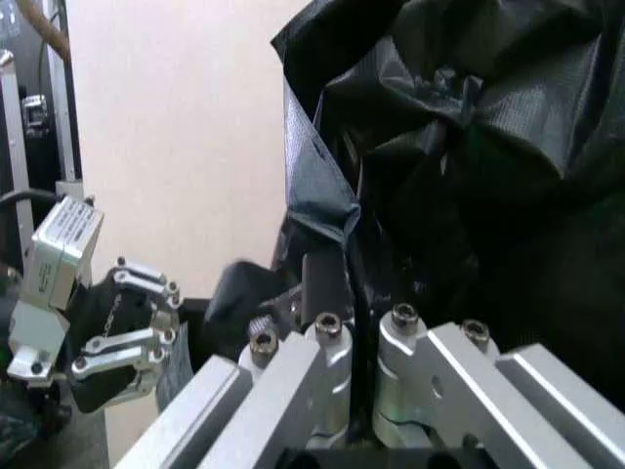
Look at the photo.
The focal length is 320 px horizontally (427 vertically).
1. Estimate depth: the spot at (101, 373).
21.1 cm
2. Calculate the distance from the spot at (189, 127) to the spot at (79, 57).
27.3 cm
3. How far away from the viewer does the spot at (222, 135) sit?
42.0 cm
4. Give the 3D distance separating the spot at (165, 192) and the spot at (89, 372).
30.7 cm
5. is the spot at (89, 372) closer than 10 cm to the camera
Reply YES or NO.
NO
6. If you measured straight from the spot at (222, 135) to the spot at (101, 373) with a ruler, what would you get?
27.0 cm
